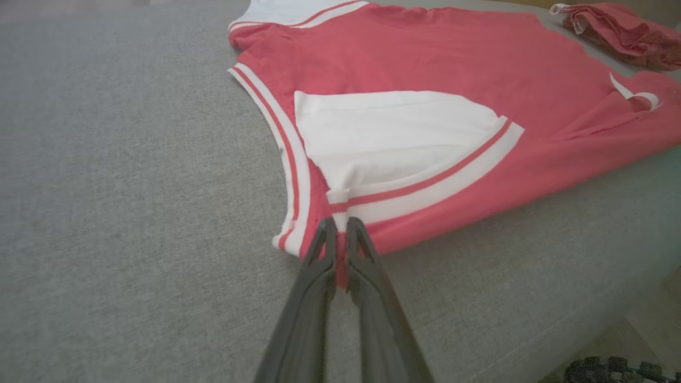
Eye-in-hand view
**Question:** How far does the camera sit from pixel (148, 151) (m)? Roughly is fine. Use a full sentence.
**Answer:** In this image, the depth of pixel (148, 151) is roughly 0.15 m.

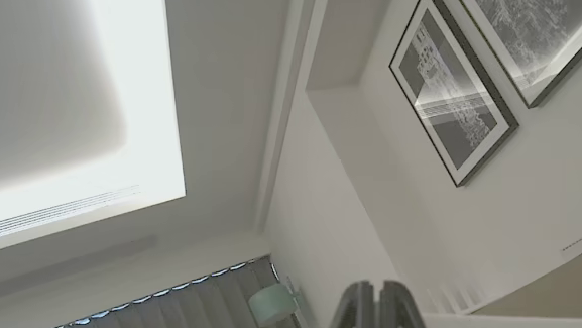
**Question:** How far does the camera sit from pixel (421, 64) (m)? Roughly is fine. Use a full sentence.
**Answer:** In this image, the depth of pixel (421, 64) is roughly 1.98 m.

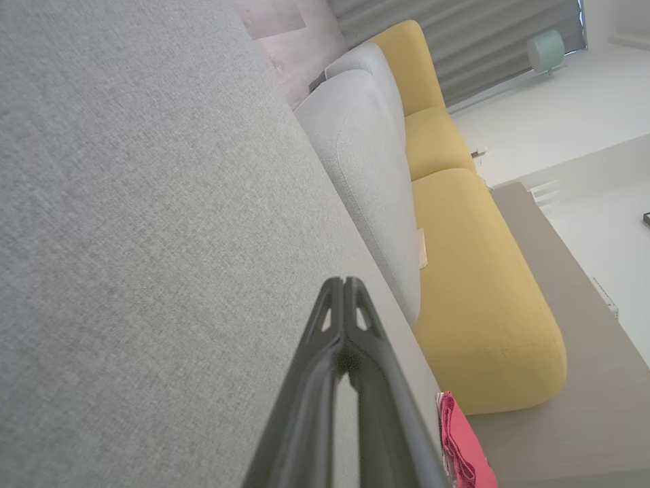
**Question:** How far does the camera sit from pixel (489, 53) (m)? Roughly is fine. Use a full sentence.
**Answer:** In this image, the depth of pixel (489, 53) is roughly 3.24 m.

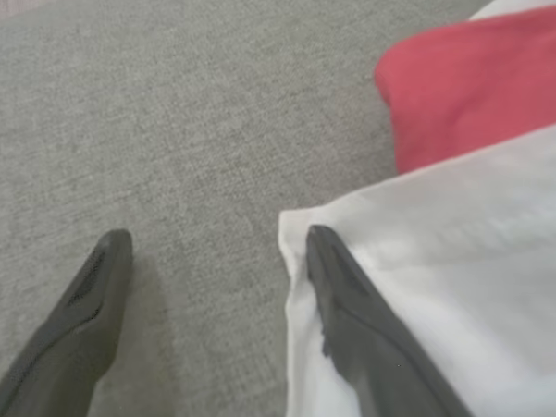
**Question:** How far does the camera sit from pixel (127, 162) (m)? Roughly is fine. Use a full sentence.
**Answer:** In this image, the depth of pixel (127, 162) is roughly 0.12 m.

